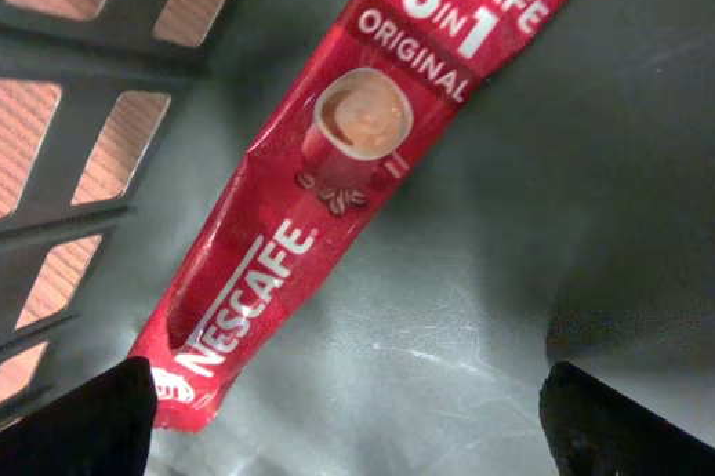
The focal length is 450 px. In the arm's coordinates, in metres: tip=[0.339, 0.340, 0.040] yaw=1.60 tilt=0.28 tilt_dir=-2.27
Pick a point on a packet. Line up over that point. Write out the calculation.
Packet: pixel (425, 33)
Spot straight below the gripper: (359, 351)
Error right in the image ≈ 0.012 m
Error up in the image ≈ 0.071 m
Image right, in the arm's axes = (cos(yaw), sin(yaw)) = (cos(1.60), sin(1.60)) = (-0.029, 1.000)
Image up, in the arm's axes = (-sin(yaw), cos(yaw)) = (-1.000, -0.029)
Move = error right × image right + error up × image up = 0.012 × (-0.029, 1.000) + 0.071 × (-1.000, -0.029) = (-0.071, 0.010) m
Target = tip + move = (0.339, 0.340) + (-0.071, 0.010) = (0.268, 0.350) m
Length of the move = √((-0.071)² + 0.010²) = 0.072 m
Lined up to begin with (within 0.02 m)? 0.072 ≥ 0.02, so no
